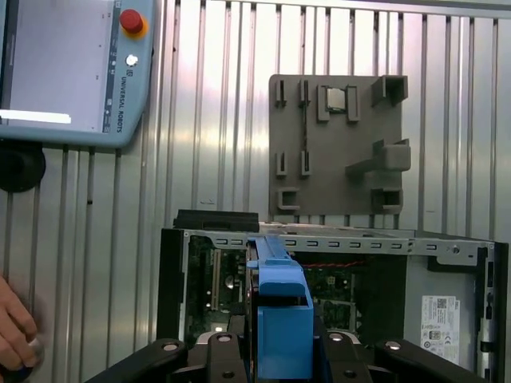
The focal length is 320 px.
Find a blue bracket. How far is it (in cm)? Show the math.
Location: (284, 326)
Edges: (257, 310), (312, 305)
Apparent size = sqrt((312 - 257)**2 + (310 - 305)**2) = 55 px
Actual size ~ 2.1 cm
Distance from the camera = focal length * actual size / apparent size = 320 * 2.1 / 55 = 12.2 cm
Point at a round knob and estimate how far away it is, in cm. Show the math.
Location: (132, 21)
Edges: (120, 21), (143, 21)
Apparent size = 143 - 120 = 23 px
Actual size ~ 3.1 cm
Distance from the camera = focal length * actual size / apparent size = 320 * 3.1 / 23 = 43.1 cm
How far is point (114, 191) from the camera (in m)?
0.49
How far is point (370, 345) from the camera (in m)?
0.42
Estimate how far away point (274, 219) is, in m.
0.49
